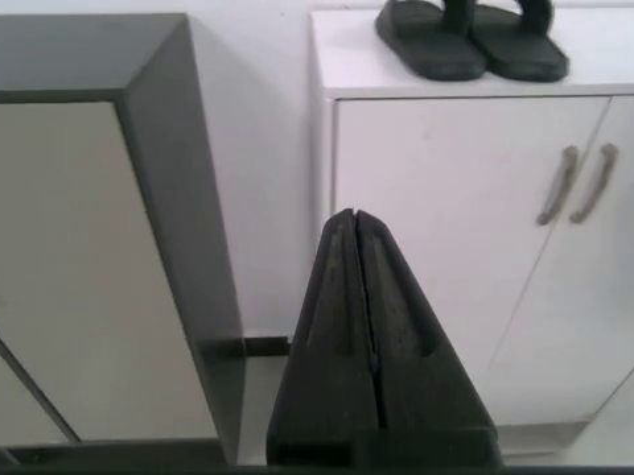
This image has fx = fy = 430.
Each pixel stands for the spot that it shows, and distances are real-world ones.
As the crow flies, point (56, 57) to point (148, 400) is fifty centimetres.
From the lens, point (210, 428) is about seventy-two centimetres away.
By my estimate, point (436, 27) is forty-four centimetres from the camera.
Depth-wise, of point (268, 96) and point (56, 57), the nearer is point (56, 57).
Along the camera's viewing axis, point (630, 421) is seventy-two centimetres out.
The z-distance from the camera to point (148, 400) is sixty-seven centimetres.
